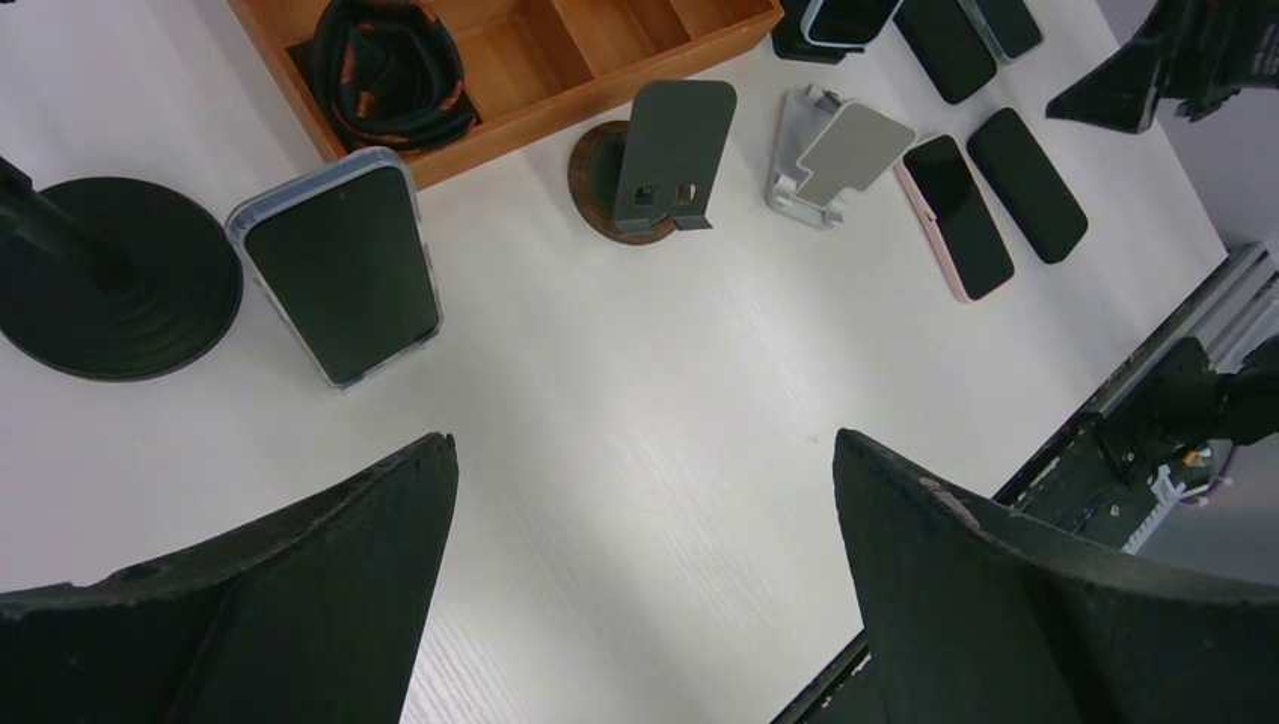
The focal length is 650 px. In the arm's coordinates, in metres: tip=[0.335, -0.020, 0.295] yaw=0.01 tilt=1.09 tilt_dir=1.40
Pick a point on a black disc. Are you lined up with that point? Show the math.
Black disc: pixel (118, 335)
Spot straight below the gripper: (500, 467)
Offset right in the picture ≈ -0.204 m
Offset up in the picture ≈ 0.069 m
Picture right, in the arm's axes = (cos(yaw), sin(yaw)) = (cos(0.01), sin(0.01)) = (1.000, 0.010)
Picture up, in the arm's axes = (-sin(yaw), cos(yaw)) = (-0.010, 1.000)
Move = offset right * picture right + offset up * picture up = -0.204 * (1.000, 0.010) + 0.069 * (-0.010, 1.000) = (-0.205, 0.067) m
Target = tip + move = (0.335, -0.020) + (-0.205, 0.067) = (0.130, 0.047) m
Length of the move = sqrt((-0.205)^2 + 0.067^2) = 0.216 m
Lined up (within 0.02 m)? 0.216 >= 0.02, so no
